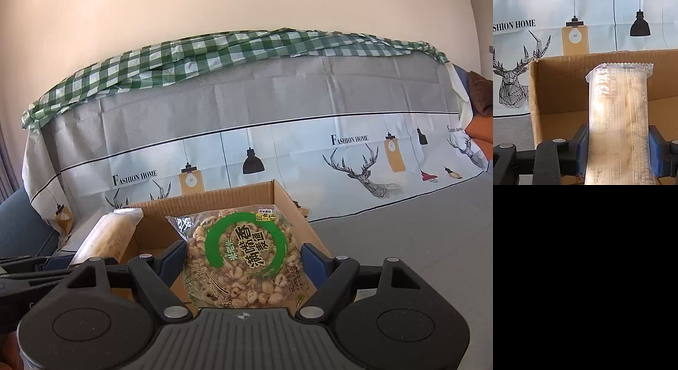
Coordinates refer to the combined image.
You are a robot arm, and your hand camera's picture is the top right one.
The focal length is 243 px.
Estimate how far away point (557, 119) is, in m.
0.36
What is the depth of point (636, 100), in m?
0.15
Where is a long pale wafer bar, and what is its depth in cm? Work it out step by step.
Position in the image: (617, 115)
Edge pixels: (588, 130), (648, 130)
Apparent size = 648 - 588 = 60 px
True size: about 3.4 cm
Distance from the camera = focal length * true size / apparent size = 243 * 3.4 / 60 = 13.8 cm
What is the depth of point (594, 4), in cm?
54.8
